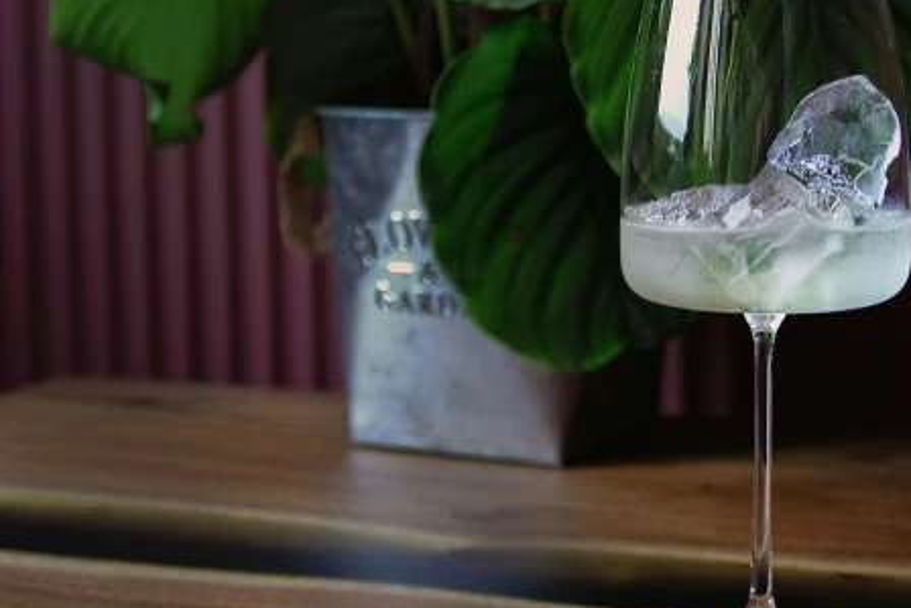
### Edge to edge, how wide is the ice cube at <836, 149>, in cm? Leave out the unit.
3.2

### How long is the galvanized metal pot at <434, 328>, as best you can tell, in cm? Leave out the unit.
16.1

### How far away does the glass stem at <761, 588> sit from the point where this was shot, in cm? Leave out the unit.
74.9

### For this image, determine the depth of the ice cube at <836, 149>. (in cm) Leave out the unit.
71.3

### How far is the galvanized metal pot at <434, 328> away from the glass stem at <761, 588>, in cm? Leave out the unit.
26.6

